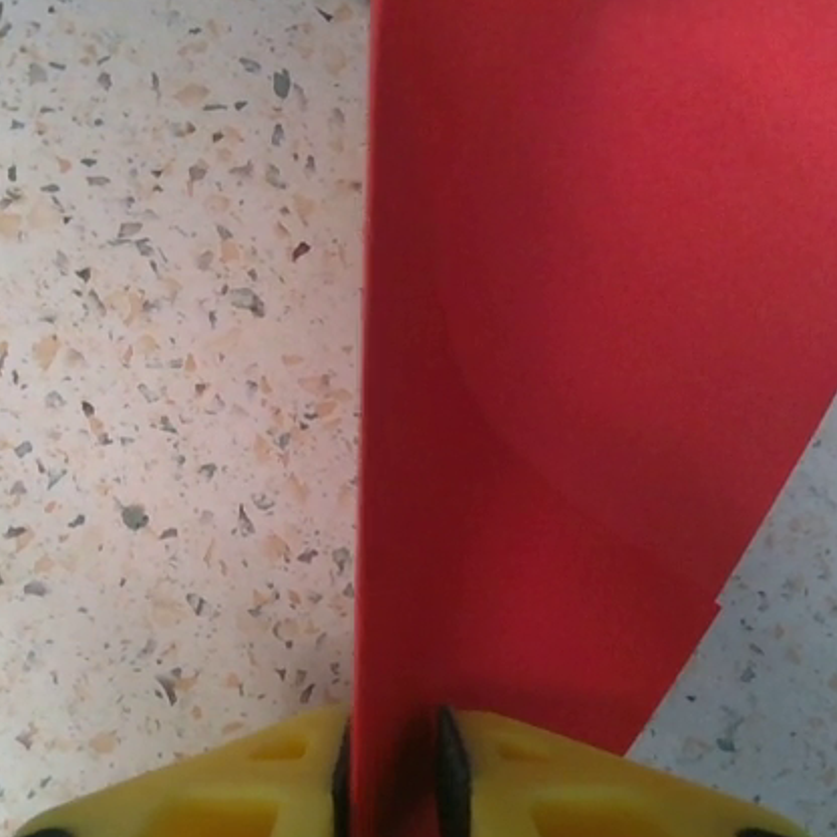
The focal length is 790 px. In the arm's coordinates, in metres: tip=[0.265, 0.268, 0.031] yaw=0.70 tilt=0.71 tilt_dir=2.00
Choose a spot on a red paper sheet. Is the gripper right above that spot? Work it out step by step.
Red paper sheet: at (660, 186)
Spot straight below the gripper: (400, 749)
Error right in the image: about 0.045 m
Error up in the image: about 0.085 m
Image right, in the arm's axes = (cos(yaw), sin(yaw)) = (cos(0.70), sin(0.70)) = (0.765, 0.644)
Image up, in the arm's axes = (-sin(yaw), cos(yaw)) = (-0.644, 0.765)
Move = error right * image right + error up * image up = 0.045 * (0.765, 0.644) + 0.085 * (-0.644, 0.765) = (-0.020, 0.094) m
Target = tip + move = (0.265, 0.268) + (-0.020, 0.094) = (0.245, 0.362) m
Length of the move = sqrt((-0.020)^2 + 0.094^2) = 0.096 m
Lined up (within 0.02 m)? 0.096 >= 0.02, so no
